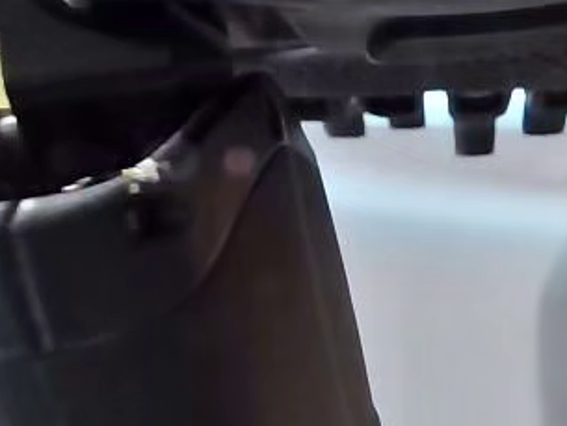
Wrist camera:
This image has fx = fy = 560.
Which is the more faraway one, the point at (365, 386) or the point at (153, 146)? Tell me briefly.
Probably the point at (365, 386).
What's the depth to the point at (290, 246)? Answer in a sentence.
It's about 77 mm away.
What is the depth value of the point at (350, 8)? Answer in a sentence.
I'd estimate 60 mm.
Quick check: how far is the point at (250, 179) from the point at (290, 246)? Tell me briefly.
Best guess: 12 mm.
Kindly provide the distance between the point at (350, 8) and the point at (60, 32). Answer in a sentence.
My estimate is 33 mm.
what's the real distance the point at (153, 146) to the point at (171, 56)
Answer in a sentence.
I'd say 11 mm.
Can you tell how far the point at (250, 179) is from the camera? Answer in a sentence.
That's 70 mm.
